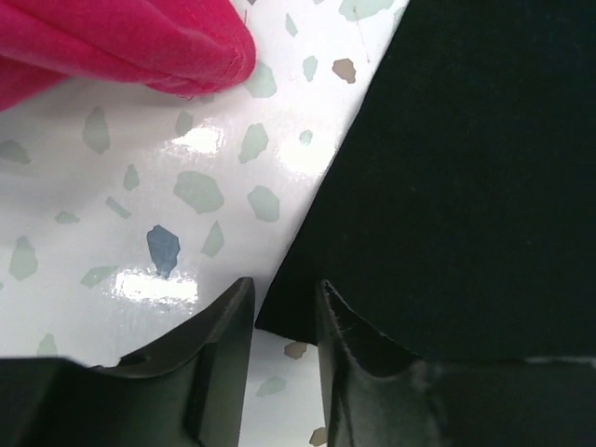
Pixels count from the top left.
- Could you estimate how far the pink cloth at (181, 47) is from the fingertips of the gripper? (in metres)
- 0.093m
- How far do I shift left or right to line up with the black cloth at (450, 223)? (in metres)
- 0.073m to the right
- Along the approach vector, what's the offset from the TCP to the black cloth at (450, 223)? (in metres)
- 0.026m
